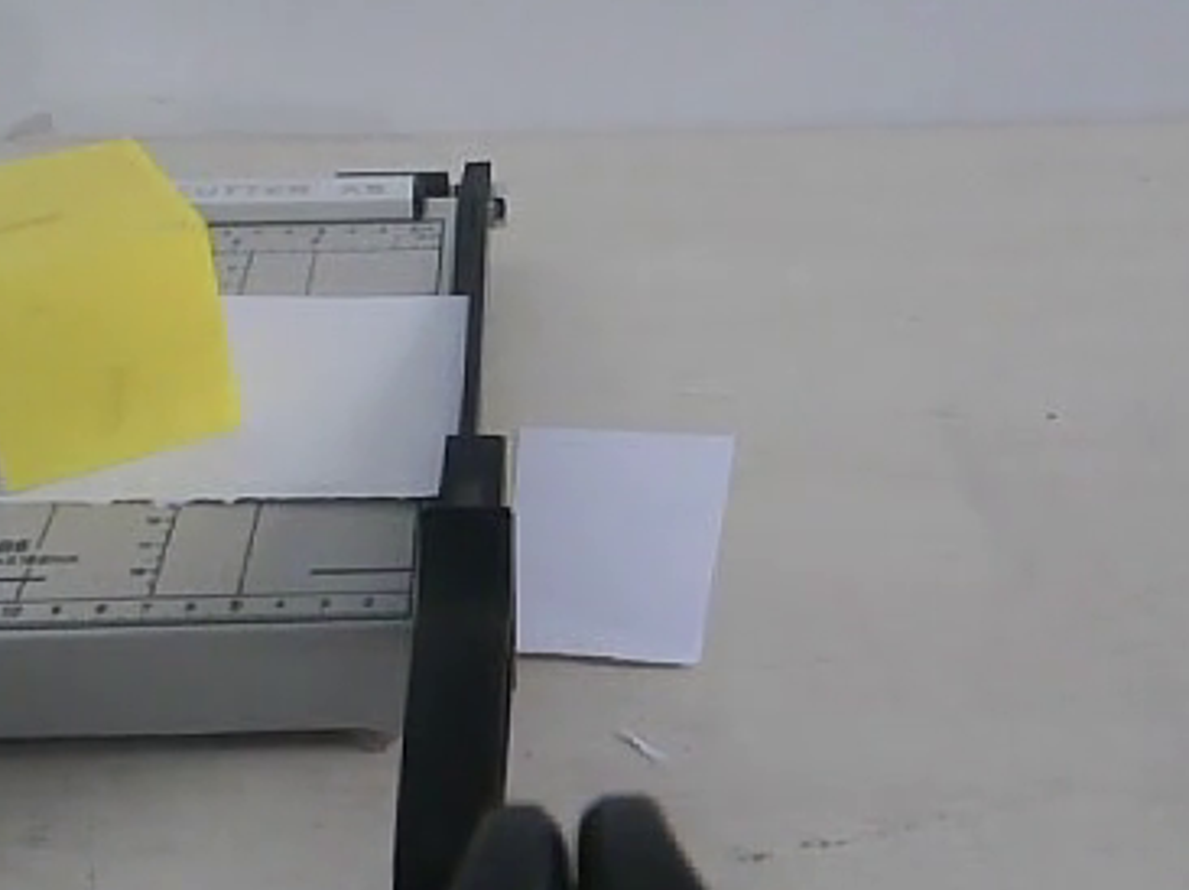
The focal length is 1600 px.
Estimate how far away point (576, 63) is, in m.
0.668
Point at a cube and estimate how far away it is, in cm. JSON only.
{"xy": [69, 271], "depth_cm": 38.1}
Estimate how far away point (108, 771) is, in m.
0.372
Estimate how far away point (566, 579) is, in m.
0.430
